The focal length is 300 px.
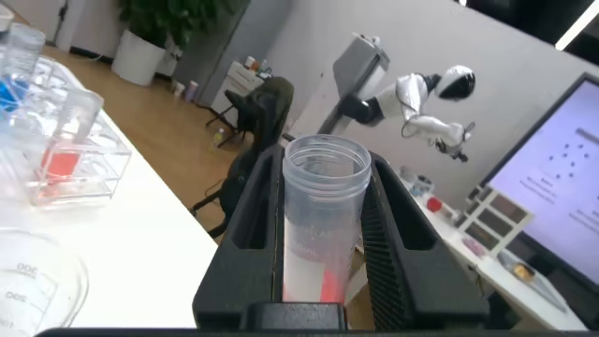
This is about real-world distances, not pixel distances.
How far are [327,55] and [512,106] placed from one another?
71.85 inches

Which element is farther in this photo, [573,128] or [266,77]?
[266,77]

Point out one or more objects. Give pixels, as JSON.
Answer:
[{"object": "tube", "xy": [322, 225]}]

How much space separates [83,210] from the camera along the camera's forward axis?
339 mm

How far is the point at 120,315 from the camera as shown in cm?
26.6

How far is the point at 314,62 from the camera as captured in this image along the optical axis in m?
3.38

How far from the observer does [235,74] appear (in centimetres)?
323.9

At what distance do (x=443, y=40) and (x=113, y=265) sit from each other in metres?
3.19

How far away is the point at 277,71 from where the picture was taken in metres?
3.60

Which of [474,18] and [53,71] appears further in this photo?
[474,18]

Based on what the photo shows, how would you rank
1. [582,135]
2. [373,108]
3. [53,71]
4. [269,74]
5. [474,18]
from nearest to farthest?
[53,71] → [373,108] → [582,135] → [474,18] → [269,74]

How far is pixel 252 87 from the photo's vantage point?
3.15 metres

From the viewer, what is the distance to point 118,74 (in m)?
2.75

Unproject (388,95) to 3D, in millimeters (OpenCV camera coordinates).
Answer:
(525, -435, 1741)

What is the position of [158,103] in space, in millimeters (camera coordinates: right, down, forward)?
(-1252, -617, 2732)

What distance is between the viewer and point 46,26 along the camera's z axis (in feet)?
8.02

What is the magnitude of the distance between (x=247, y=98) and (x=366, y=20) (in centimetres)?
148.0

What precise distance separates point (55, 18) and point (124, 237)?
9.948ft
